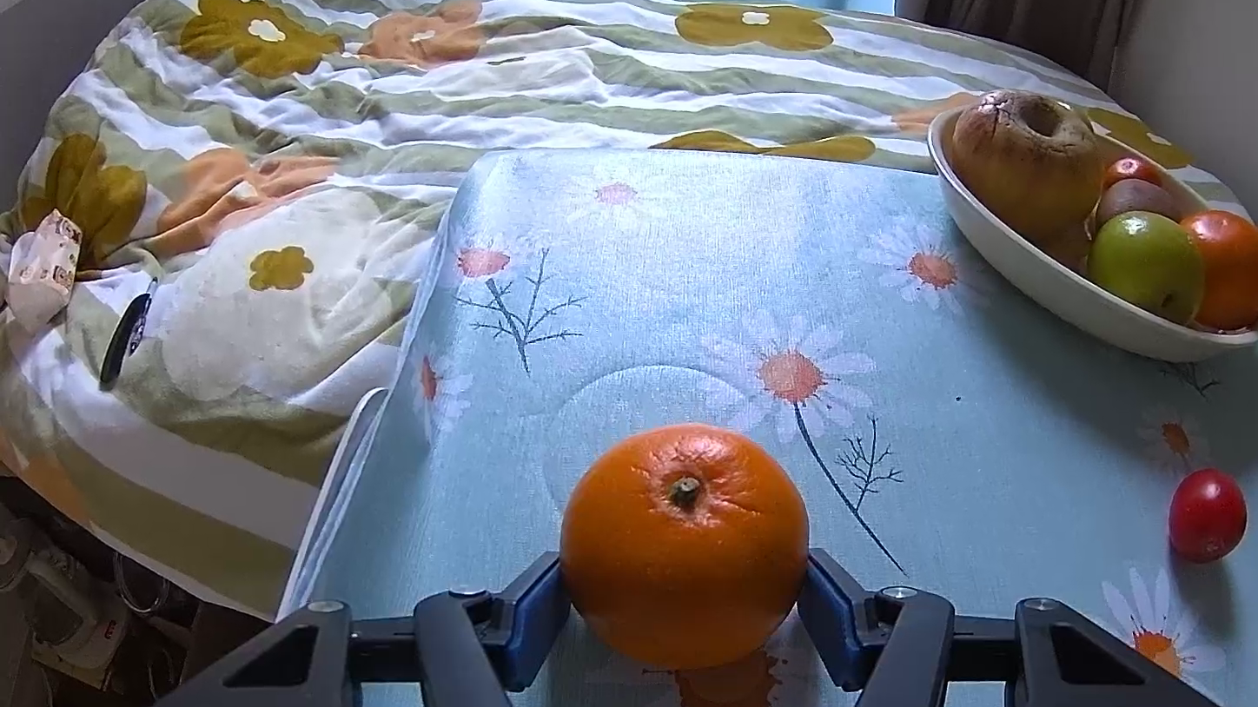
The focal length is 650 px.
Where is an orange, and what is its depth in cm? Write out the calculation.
Position in the image: (683, 531)
Endpoints: (560, 546), (807, 546)
Size in the image = 807 − 560 = 247 px
Physical size ≈ 5.1 cm
Distance = focal length × physical size / size in the image = 650 × 5.1 / 247 = 13.4 cm
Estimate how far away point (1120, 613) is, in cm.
16.0
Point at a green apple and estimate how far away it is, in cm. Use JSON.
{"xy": [1146, 257], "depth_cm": 20.0}
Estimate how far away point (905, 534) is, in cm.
17.8
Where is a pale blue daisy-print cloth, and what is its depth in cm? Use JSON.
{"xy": [972, 449], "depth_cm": 19.9}
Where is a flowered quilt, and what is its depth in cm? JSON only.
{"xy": [268, 151], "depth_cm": 70.9}
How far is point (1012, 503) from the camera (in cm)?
18.6
